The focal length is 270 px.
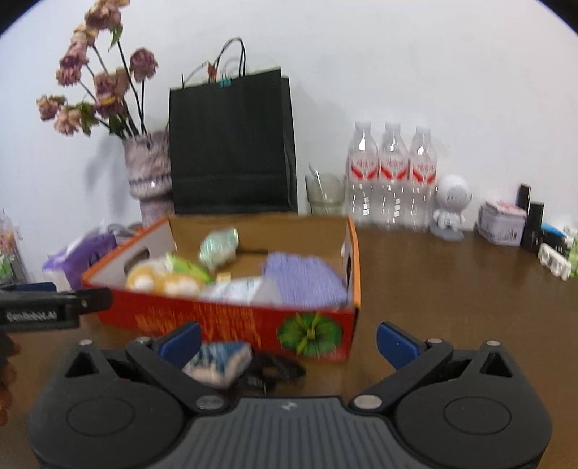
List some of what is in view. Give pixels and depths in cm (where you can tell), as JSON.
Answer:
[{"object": "blue-white packet", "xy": [218, 363], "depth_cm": 21.8}, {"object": "glass", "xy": [324, 194]}]

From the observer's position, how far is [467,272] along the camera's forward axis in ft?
1.258

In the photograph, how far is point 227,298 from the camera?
0.263m

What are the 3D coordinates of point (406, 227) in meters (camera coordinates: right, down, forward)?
(0.258, -0.073, 0.559)

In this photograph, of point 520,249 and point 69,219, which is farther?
point 69,219

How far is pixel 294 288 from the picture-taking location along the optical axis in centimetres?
31.6

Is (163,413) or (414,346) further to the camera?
(414,346)

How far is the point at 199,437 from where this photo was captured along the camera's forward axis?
0.042m

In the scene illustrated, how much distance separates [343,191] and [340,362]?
0.392 m

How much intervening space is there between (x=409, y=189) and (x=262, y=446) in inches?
21.93

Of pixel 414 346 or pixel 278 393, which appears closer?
pixel 414 346

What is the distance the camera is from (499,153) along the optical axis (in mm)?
454

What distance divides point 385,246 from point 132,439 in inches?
19.44

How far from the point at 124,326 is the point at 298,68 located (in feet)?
1.899

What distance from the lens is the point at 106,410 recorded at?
0.142 feet

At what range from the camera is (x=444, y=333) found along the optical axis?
26.9 centimetres

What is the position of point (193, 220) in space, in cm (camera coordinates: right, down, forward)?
(-17.3, -7.0, 45.4)

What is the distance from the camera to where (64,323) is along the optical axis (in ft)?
0.445
